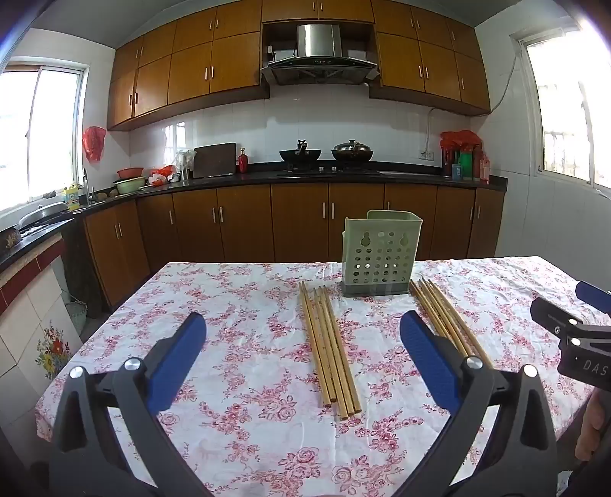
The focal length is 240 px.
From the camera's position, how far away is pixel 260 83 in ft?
4.58

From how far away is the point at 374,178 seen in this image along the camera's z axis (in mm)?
1435

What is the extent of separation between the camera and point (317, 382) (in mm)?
237

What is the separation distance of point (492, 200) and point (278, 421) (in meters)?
2.07

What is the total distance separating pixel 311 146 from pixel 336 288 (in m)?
1.74

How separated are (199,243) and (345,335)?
5.121 feet

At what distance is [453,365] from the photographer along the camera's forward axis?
6.6 centimetres

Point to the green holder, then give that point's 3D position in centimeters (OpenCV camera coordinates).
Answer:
(380, 257), at (12.8, 1.3, 38.1)

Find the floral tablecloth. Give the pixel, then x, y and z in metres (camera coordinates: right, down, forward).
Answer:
[229, 305], at (-0.130, 0.096, 0.386)

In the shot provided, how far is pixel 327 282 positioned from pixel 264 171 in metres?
1.68

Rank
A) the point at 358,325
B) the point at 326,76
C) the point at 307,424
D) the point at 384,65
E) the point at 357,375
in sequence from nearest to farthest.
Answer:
the point at 307,424, the point at 357,375, the point at 358,325, the point at 384,65, the point at 326,76

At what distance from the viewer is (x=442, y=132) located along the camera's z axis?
5.787ft

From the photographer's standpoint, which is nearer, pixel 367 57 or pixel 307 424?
pixel 307 424

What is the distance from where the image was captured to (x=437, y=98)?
1423 mm

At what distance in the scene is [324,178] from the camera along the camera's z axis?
4.747ft

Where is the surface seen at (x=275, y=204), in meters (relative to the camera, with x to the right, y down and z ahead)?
(-0.185, -0.297, 1.512)

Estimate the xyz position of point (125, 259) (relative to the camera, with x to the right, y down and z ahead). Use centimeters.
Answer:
(-135.3, 7.5, 140.2)

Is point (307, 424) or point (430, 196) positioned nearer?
point (307, 424)

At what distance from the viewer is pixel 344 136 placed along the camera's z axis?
1.85 metres
